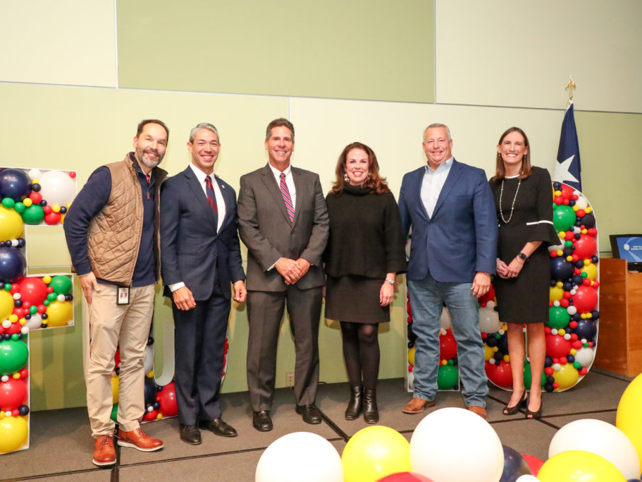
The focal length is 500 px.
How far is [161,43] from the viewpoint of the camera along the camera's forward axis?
371 cm

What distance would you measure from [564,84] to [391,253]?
2816mm

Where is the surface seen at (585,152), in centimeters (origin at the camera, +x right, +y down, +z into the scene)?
(244, -82, 470)

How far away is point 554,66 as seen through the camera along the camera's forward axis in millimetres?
4628

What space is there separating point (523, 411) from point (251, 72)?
3.09 metres

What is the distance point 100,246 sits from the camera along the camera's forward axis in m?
2.56

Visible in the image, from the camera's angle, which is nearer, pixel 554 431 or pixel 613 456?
pixel 613 456

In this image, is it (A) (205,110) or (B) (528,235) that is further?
(A) (205,110)

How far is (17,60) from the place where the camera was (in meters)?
3.44

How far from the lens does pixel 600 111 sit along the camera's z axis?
475cm

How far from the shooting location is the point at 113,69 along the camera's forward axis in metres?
3.63

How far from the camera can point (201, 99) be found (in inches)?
150

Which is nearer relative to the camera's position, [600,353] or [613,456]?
[613,456]

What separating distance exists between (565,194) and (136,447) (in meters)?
3.34

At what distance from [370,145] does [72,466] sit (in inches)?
120

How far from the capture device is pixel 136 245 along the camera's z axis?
261 centimetres

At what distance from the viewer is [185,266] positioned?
2.81 metres

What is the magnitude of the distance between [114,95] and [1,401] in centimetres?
216

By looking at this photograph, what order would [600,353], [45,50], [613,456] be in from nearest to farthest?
[613,456], [45,50], [600,353]

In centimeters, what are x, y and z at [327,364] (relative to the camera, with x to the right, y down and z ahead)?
(5, 100, 411)

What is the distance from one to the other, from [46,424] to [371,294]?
223 cm

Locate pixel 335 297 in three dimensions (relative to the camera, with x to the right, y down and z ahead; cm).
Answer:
(9, 35, 311)

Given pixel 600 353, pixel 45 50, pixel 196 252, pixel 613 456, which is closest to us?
pixel 613 456
